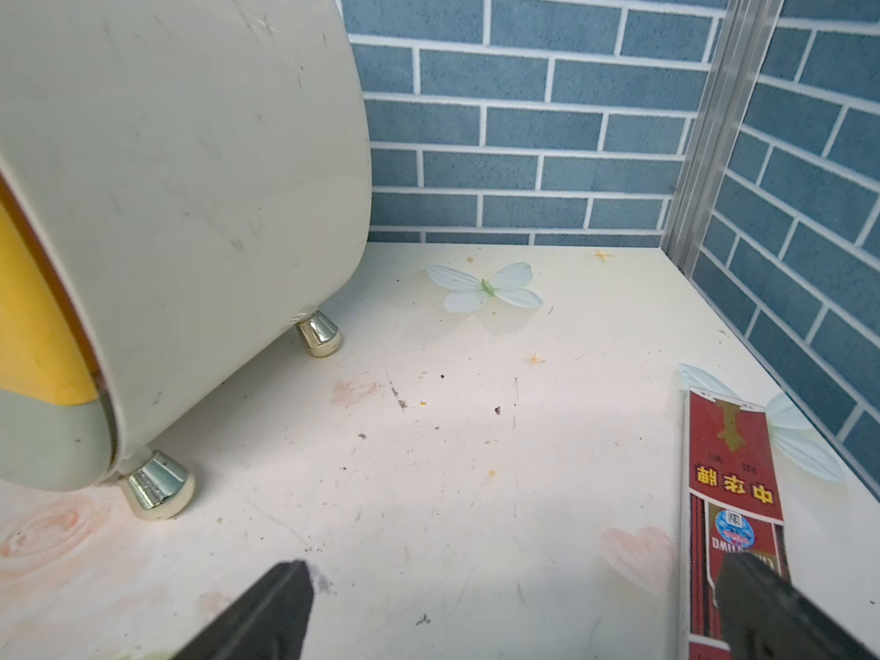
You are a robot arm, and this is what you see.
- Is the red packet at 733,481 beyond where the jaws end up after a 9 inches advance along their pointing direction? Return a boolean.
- False
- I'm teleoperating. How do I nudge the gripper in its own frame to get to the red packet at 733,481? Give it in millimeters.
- 130 millimeters right, 94 millimeters down and 121 millimeters forward
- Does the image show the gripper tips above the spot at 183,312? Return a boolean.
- False
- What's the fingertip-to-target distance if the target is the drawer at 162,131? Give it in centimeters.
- 16.3 centimeters
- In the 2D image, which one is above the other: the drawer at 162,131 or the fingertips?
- The drawer at 162,131
